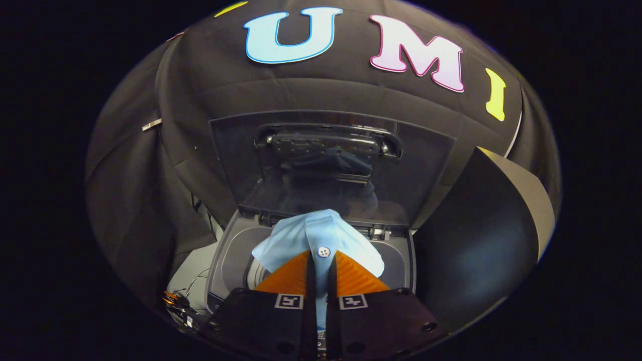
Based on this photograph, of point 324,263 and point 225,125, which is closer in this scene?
point 324,263

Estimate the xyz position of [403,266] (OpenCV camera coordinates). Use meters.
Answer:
(0.147, 0.175, 0.227)

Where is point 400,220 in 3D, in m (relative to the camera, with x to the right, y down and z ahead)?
(0.149, 0.085, 0.275)

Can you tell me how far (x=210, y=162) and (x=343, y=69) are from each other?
71.6cm

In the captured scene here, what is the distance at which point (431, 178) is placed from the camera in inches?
8.24

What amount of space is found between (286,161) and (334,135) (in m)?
0.076

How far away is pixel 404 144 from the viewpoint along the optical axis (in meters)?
0.183

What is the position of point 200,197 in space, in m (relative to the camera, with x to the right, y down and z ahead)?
(-0.699, 0.103, 0.759)

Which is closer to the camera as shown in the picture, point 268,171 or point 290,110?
point 290,110

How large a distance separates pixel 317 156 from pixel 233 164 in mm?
143

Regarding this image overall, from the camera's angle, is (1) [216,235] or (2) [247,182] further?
(1) [216,235]

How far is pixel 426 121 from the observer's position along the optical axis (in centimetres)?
44.2

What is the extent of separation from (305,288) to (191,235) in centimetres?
113.3

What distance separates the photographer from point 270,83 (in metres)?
0.409

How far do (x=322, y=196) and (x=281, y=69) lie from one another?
44.9 centimetres

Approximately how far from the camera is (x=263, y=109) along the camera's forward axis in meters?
0.472

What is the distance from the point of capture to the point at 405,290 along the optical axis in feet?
0.195

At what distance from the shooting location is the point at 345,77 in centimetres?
38.7

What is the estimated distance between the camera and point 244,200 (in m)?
0.289

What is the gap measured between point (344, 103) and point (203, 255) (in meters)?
1.288

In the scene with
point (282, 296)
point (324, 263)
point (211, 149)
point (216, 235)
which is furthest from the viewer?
point (216, 235)

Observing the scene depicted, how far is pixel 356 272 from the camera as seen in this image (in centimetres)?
9.4

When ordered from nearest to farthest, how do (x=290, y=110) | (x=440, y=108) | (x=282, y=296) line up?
(x=282, y=296) → (x=290, y=110) → (x=440, y=108)
